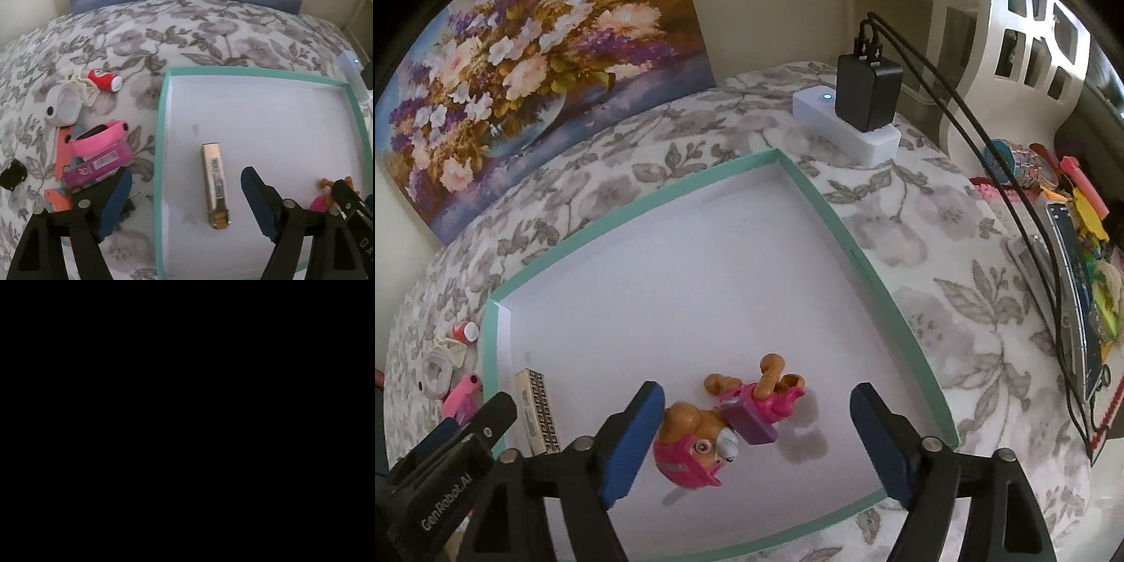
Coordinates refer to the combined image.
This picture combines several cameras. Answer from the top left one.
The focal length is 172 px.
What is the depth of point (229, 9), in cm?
29.3
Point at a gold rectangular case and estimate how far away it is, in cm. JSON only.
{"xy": [215, 185], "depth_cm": 14.6}
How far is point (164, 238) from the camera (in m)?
0.143
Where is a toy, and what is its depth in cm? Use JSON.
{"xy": [323, 197], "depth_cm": 12.2}
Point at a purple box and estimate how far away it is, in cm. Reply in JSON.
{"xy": [98, 165], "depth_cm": 14.2}
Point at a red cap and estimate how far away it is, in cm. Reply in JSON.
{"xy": [105, 79], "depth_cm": 20.3}
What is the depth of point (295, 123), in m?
0.187
